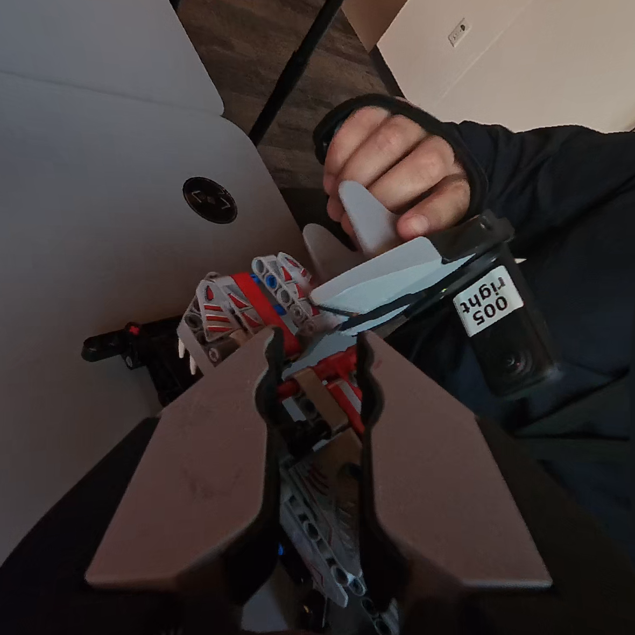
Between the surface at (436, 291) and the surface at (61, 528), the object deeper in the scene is the surface at (436, 291).
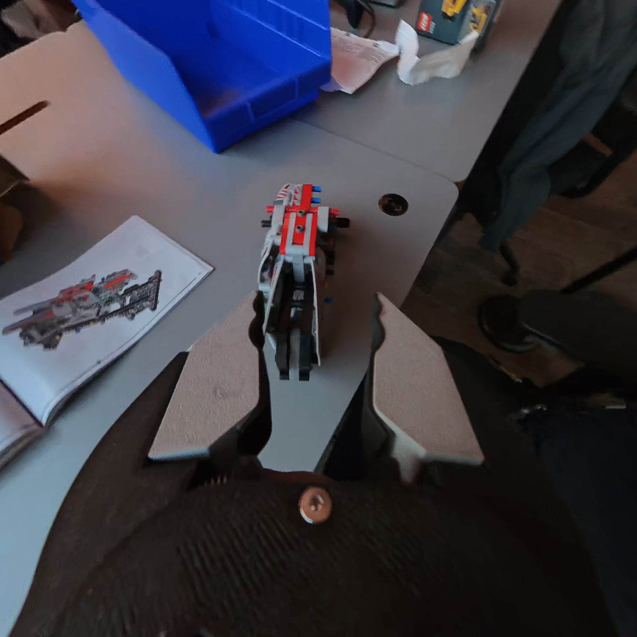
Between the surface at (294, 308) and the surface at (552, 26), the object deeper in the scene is the surface at (552, 26).
